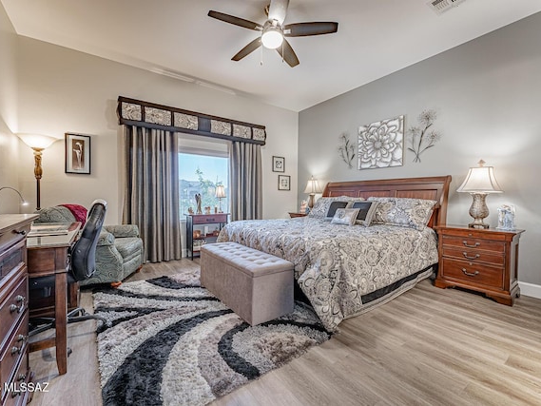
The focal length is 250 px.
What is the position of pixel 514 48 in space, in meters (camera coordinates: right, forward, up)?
(2.85, 2.96, 1.81)

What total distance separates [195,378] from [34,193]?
11.2 ft

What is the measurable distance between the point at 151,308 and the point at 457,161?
4.13 metres

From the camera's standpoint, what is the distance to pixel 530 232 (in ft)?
9.43

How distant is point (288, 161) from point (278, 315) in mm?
4157

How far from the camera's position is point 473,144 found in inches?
130

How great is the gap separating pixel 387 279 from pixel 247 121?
393cm

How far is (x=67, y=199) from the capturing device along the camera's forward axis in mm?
3507

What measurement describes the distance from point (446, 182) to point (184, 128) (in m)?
4.06

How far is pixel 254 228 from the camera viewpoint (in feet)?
9.85

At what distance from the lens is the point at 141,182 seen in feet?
12.9

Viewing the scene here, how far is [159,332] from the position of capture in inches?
78.9

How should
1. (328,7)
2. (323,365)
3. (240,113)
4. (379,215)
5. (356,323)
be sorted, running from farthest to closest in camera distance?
(240,113) → (379,215) → (328,7) → (356,323) → (323,365)

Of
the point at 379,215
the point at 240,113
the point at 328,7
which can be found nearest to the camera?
the point at 328,7

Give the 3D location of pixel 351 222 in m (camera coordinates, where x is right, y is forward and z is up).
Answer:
(1.06, 3.31, -0.25)

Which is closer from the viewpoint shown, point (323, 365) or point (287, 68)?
point (323, 365)

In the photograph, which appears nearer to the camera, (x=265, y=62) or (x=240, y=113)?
(x=265, y=62)

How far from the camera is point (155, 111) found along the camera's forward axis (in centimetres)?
398

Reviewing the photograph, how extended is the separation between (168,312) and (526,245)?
3.95 meters

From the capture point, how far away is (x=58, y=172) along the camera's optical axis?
3449mm

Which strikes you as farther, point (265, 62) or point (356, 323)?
point (265, 62)

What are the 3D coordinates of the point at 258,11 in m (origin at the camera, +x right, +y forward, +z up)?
(-0.14, 2.75, 2.09)

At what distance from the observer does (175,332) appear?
2012 mm
